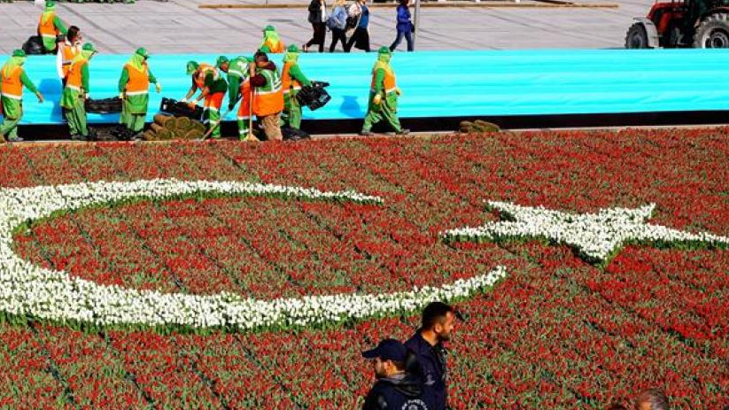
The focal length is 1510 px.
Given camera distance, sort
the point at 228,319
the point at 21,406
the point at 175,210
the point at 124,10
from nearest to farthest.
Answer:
1. the point at 21,406
2. the point at 228,319
3. the point at 175,210
4. the point at 124,10

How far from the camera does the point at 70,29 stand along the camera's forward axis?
69.6 feet

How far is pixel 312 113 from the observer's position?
23005mm

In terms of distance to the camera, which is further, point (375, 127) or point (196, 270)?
point (375, 127)

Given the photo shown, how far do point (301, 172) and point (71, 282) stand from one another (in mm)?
5688

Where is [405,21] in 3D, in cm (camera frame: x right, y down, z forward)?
(82, -367, 3016)

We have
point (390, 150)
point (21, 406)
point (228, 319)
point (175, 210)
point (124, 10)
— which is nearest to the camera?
point (21, 406)

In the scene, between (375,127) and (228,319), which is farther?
(375,127)

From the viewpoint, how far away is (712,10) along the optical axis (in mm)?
29929

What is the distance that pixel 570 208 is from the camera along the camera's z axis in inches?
708

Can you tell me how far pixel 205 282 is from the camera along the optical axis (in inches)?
579

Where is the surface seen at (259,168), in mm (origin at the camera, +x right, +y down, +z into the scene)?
(-1379, -475, 19683)

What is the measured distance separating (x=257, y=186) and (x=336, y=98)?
5256mm

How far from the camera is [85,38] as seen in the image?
33418 millimetres

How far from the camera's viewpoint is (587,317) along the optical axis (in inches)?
554

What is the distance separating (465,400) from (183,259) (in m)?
4.64

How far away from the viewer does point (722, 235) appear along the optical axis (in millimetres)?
17006

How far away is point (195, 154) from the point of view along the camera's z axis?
20.4 metres

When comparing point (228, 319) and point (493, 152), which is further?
point (493, 152)

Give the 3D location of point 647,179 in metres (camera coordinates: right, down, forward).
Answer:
(3.70, -0.34, 19.83)

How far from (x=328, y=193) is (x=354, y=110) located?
535 cm

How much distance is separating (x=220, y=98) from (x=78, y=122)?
203cm

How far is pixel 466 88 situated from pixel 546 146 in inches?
109
